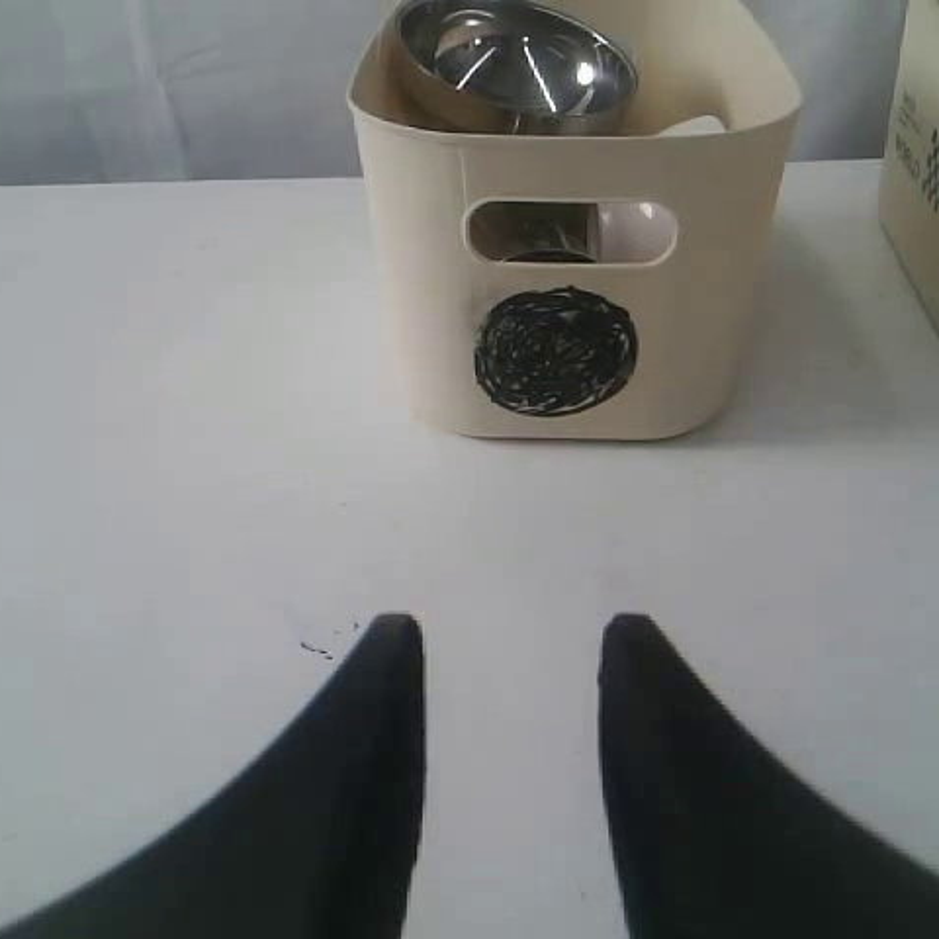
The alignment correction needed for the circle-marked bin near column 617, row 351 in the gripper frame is 4 cm right and 3 cm down.
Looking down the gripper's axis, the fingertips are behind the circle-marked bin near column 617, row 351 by 26 cm.
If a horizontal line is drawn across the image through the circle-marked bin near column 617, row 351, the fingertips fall below it.
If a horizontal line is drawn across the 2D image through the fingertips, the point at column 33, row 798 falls below it.
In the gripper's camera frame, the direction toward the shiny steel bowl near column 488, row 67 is up.
